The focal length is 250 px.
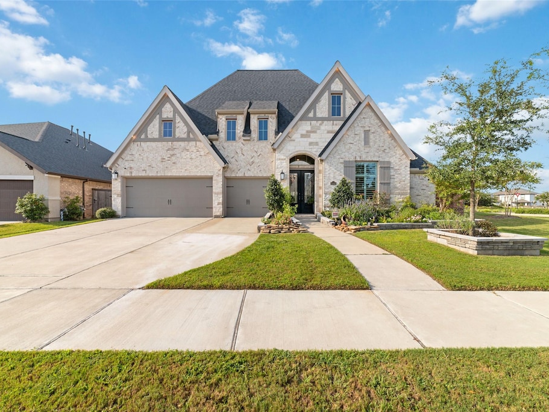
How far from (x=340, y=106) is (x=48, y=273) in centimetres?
1611

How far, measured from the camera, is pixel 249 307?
364 cm

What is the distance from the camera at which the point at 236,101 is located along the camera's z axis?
735 inches

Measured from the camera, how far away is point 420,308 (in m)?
3.65

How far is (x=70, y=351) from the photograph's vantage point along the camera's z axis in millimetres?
2597

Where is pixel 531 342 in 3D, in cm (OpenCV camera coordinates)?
(289, 153, 280)

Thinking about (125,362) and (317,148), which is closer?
(125,362)

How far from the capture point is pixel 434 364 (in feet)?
7.91

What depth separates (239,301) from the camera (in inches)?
151

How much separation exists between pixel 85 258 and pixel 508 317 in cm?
841

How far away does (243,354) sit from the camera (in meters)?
2.55

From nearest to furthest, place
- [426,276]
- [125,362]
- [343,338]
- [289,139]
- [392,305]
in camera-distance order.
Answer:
[125,362], [343,338], [392,305], [426,276], [289,139]

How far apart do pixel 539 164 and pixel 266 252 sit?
8.20 metres

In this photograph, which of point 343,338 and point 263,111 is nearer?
point 343,338

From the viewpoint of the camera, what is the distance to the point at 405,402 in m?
1.98

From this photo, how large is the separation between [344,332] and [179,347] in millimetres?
1881

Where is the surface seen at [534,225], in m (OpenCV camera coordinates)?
(14.78, 1.12, 14.19)

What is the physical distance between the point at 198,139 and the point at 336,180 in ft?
30.4

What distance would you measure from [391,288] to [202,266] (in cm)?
377

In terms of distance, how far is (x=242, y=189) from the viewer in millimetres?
17445

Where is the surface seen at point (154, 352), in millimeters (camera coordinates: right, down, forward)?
(-1222, 1491, 2565)

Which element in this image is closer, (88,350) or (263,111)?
(88,350)

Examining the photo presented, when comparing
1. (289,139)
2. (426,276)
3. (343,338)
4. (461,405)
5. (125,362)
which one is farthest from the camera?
(289,139)
